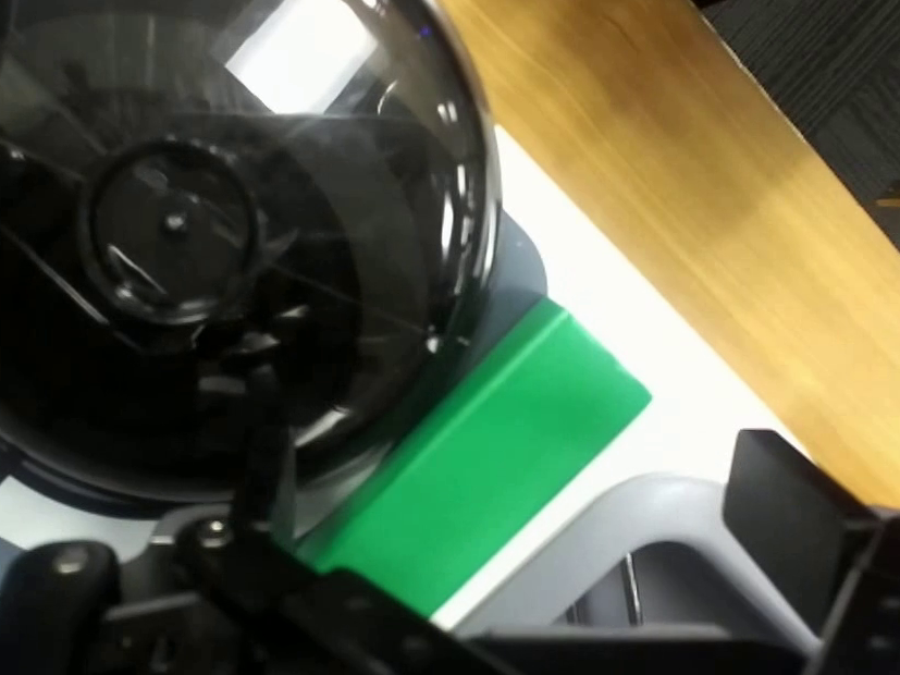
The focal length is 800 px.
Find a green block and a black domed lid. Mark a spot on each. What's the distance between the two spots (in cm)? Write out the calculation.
Green block: pixel (547, 400), depth ≈ 16.0 cm
Black domed lid: pixel (180, 166), depth ≈ 14.3 cm
Difference across the image ≈ 8.2 cm
Depth difference = 16.0 - 14.3 = 1.7 cm
Total distance = √(difference across the image² + depth difference²) = √(8.2² + 1.7²) = 8.4 cm
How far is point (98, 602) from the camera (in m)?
0.099
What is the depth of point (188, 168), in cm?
14.3
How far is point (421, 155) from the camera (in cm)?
15.3
